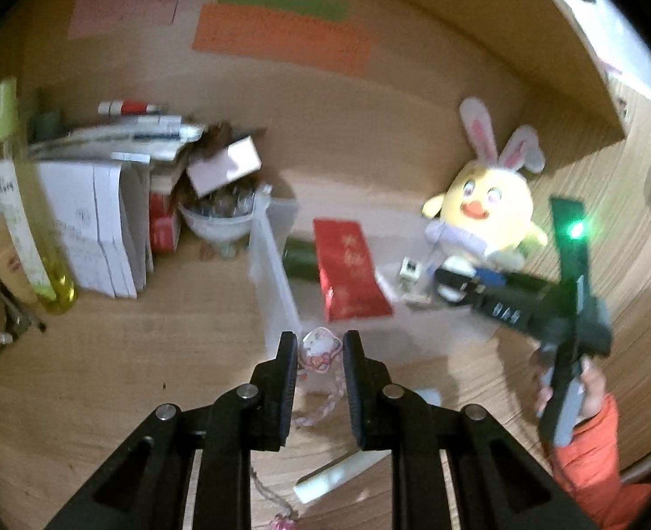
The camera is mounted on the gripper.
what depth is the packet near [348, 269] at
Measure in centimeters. 25.5 cm
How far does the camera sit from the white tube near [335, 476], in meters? 0.143 m
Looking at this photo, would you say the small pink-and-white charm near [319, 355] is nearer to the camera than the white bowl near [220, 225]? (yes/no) yes
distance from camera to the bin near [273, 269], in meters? 0.168 m
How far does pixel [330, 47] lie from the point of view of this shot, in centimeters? 24.6 cm
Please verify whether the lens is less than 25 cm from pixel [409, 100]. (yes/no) no
